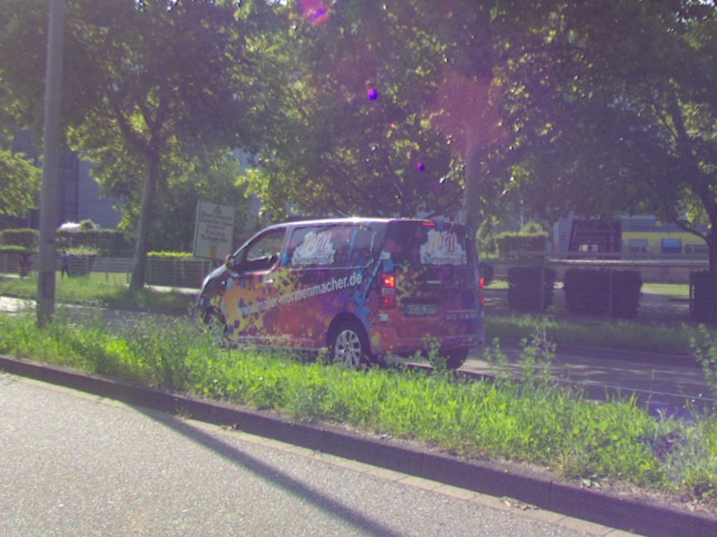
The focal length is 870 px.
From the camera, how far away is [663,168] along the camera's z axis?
23278mm

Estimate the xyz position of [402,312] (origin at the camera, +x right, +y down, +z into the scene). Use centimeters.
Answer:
(52, 47, 969)

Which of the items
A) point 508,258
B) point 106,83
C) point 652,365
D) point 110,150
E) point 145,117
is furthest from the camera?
point 110,150

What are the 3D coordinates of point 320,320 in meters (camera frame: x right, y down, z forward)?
(-0.43, 0.62, 10.78)

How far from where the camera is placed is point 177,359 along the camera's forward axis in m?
8.56

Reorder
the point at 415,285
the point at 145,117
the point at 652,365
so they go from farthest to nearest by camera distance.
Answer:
the point at 145,117 > the point at 652,365 > the point at 415,285

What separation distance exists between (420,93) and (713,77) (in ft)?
20.3

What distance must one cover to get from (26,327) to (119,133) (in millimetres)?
22301

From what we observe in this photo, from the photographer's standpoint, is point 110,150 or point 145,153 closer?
point 145,153

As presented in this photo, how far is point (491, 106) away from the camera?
20.1 m

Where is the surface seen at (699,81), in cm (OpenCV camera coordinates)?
(695, -371, 1691)

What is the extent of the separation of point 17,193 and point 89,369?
4554 centimetres

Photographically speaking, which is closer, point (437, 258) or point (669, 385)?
point (437, 258)

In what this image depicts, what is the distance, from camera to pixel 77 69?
84.5 ft

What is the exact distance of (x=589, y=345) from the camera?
553 inches

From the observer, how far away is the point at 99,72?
26.1 meters

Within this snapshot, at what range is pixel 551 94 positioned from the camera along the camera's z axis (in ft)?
67.0

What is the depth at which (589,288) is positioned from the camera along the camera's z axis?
24.9 m

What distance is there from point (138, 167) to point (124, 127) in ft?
12.4

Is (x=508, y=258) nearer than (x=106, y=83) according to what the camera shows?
Yes

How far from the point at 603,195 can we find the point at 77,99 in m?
17.5

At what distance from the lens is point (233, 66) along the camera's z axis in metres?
27.9

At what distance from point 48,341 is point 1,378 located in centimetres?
87
